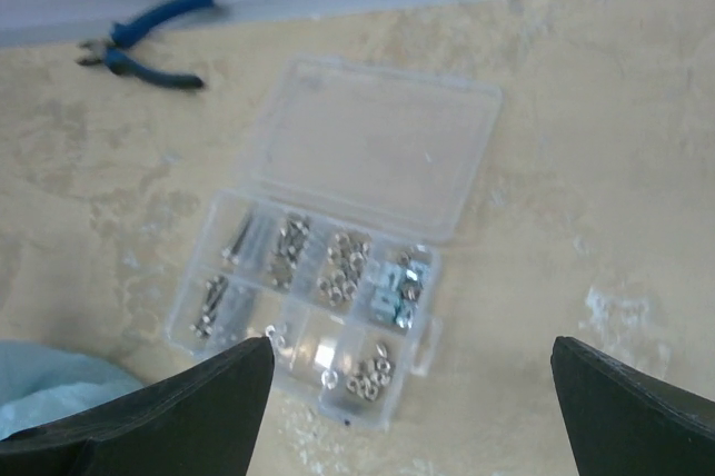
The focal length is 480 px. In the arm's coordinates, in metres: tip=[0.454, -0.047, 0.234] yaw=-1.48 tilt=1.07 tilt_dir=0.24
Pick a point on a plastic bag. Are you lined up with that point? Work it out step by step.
Plastic bag: pixel (12, 385)
Going straight down, the gripper lands at: (490, 371)
Gap right in the picture: about -0.356 m
Gap up in the picture: about -0.012 m
Picture right, in the arm's axes = (cos(yaw), sin(yaw)) = (cos(-1.48), sin(-1.48)) = (0.091, -0.996)
Picture up, in the arm's axes = (-sin(yaw), cos(yaw)) = (0.996, 0.091)
Move = gap right * picture right + gap up * picture up = -0.356 * (0.091, -0.996) + (-0.012) * (0.996, 0.091) = (-0.044, 0.353) m
Target = tip + move = (0.454, -0.047) + (-0.044, 0.353) = (0.410, 0.306) m
Distance to move = sqrt((-0.044)^2 + 0.353^2) = 0.356 m
Lined up (within 0.02 m)? 0.356 >= 0.02, so no
